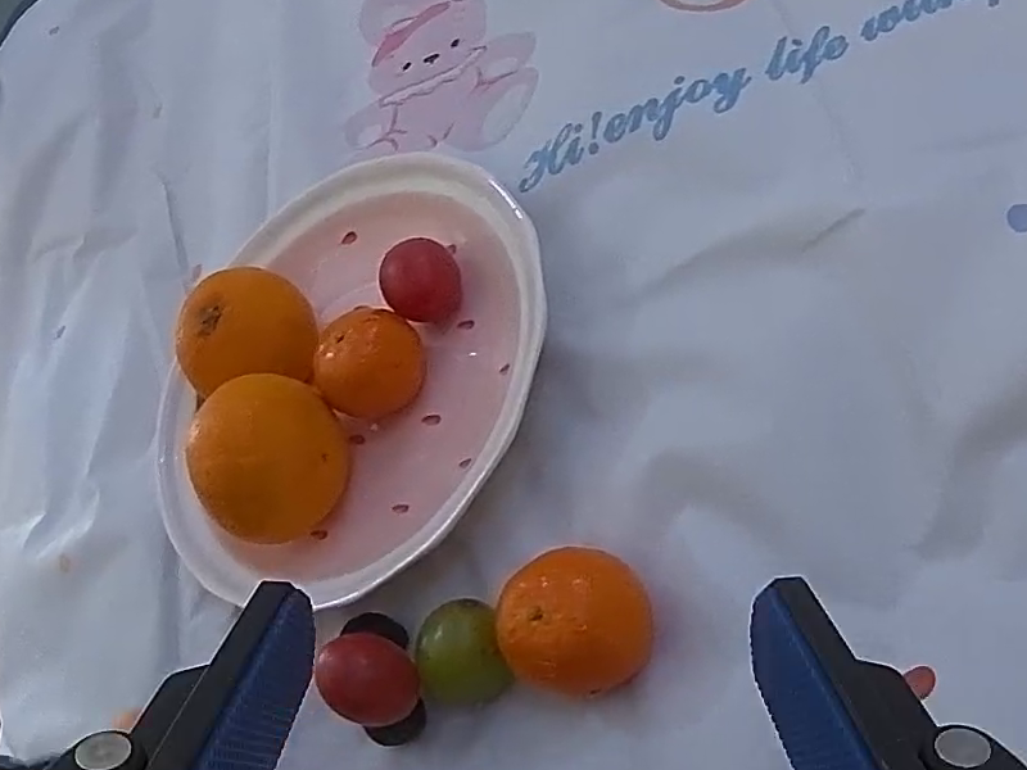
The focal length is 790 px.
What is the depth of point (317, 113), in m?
0.408
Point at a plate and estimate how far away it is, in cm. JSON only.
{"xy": [417, 466], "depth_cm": 29.4}
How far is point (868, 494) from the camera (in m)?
0.199
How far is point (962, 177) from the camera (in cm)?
21.3
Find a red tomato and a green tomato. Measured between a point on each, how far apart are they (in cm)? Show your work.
Red tomato: pixel (417, 275), depth ≈ 30.2 cm
Green tomato: pixel (460, 662), depth ≈ 23.0 cm
Offset in the image plane ≈ 12.9 cm
Depth offset = 30.2 - 23.0 = 7.2 cm
Distance = √(offset in the image plane² + depth offset²) = √(12.9² + 7.2²) = 14.8 cm
